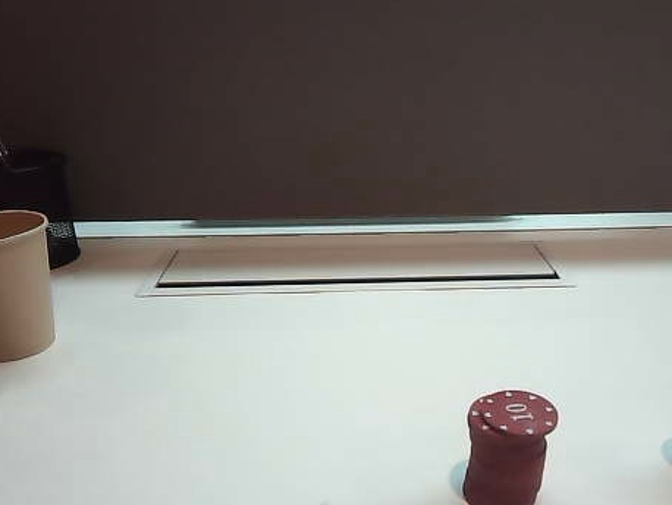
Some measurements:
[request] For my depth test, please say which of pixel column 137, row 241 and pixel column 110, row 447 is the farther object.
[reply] pixel column 137, row 241
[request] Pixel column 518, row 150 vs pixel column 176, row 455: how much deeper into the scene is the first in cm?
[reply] 29.9
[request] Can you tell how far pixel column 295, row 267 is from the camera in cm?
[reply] 65.8
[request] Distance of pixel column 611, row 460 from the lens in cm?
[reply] 37.1
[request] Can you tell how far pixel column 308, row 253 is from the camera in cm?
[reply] 69.1
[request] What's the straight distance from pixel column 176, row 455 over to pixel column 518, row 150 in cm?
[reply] 47.0
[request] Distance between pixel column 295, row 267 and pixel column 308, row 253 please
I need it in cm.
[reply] 3.8
